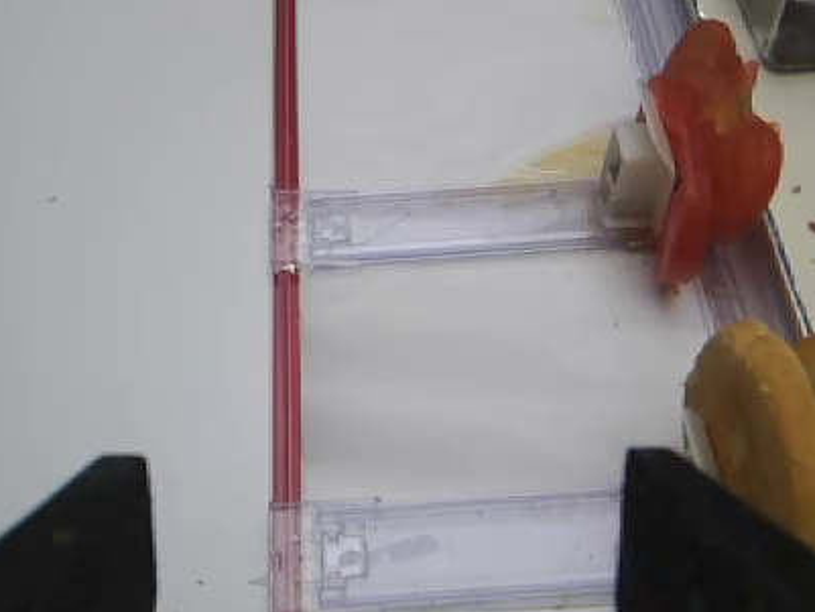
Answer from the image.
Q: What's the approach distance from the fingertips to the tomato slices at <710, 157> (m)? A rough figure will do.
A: 0.25 m.
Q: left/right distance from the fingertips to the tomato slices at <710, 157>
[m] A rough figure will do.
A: Roughly 0.12 m right.
